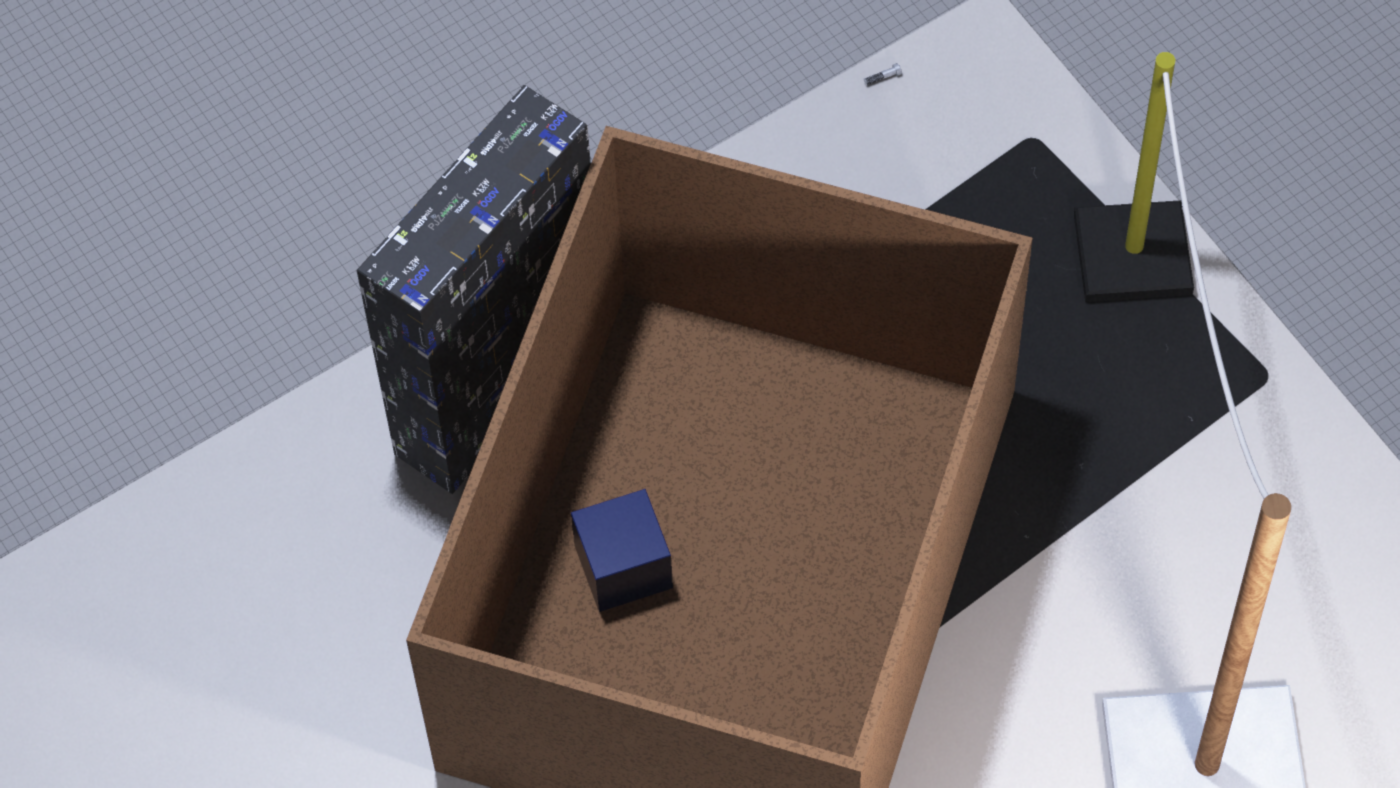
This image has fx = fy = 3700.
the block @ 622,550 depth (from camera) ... 255 cm
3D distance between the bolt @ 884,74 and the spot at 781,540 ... 39 cm
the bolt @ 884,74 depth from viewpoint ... 279 cm
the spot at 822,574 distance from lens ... 260 cm
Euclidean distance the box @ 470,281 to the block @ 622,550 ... 23 cm
